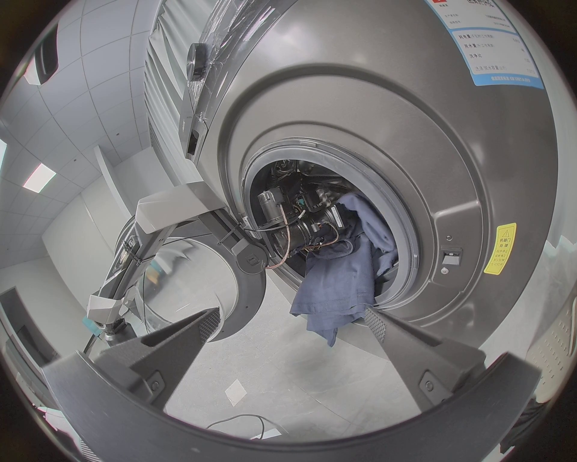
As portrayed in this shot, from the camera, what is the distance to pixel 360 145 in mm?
115

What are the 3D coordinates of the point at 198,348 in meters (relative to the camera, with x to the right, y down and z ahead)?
(-0.050, 0.065, 0.066)

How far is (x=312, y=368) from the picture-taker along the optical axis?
436mm

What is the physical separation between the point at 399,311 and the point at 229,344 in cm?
83.2

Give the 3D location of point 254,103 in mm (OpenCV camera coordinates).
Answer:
(-40, -147, 148)

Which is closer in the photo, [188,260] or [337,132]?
[337,132]

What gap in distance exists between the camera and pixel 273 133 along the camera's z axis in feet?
0.545

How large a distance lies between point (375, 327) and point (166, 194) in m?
0.309

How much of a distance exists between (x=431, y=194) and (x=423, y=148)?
37 millimetres

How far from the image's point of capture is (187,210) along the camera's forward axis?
215 millimetres

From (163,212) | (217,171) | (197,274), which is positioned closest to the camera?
(163,212)

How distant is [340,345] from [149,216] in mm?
659

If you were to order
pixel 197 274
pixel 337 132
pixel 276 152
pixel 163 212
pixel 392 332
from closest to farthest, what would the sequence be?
pixel 392 332 < pixel 337 132 < pixel 276 152 < pixel 163 212 < pixel 197 274

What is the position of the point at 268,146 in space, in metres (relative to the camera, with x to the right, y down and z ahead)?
(-0.025, -0.104, 0.177)

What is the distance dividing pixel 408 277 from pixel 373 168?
0.133m

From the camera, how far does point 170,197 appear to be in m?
0.209

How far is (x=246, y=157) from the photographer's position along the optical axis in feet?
0.748

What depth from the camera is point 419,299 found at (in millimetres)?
155

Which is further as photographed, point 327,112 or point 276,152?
point 276,152

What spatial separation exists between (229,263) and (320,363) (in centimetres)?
47.2

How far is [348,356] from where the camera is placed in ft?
1.380

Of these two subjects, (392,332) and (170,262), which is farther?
(170,262)

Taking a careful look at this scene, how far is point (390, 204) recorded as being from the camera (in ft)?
0.402
